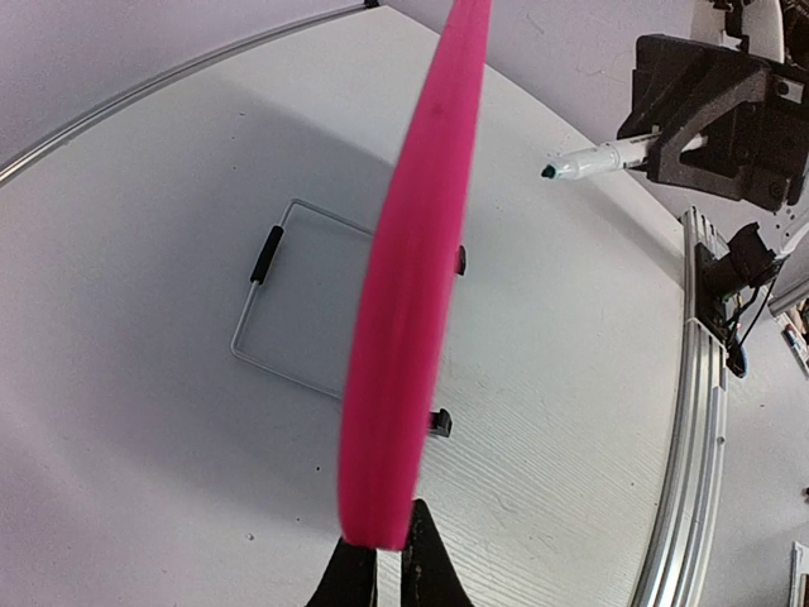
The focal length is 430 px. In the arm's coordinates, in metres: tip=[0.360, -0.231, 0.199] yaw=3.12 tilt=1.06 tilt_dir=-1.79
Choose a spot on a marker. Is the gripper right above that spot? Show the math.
Marker: pixel (594, 158)
Where the gripper would land: (295, 531)
Error right in the picture ~ 0.049 m
Error up in the picture ~ 0.094 m
Picture right, in the arm's axes = (cos(yaw), sin(yaw)) = (cos(3.12), sin(3.12)) = (-1.000, 0.022)
Picture up, in the arm's axes = (-sin(yaw), cos(yaw)) = (-0.022, -1.000)
Move = error right * picture right + error up * picture up = 0.049 * (-1.000, 0.022) + 0.094 * (-0.022, -1.000) = (-0.051, -0.093) m
Goal = tip + move = (0.360, -0.231) + (-0.051, -0.093) = (0.309, -0.324) m
Distance to move = sqrt((-0.051)**2 + (-0.093)**2) = 0.106 m
Lined up (within 0.02 m)? 0.106 >= 0.02, so no
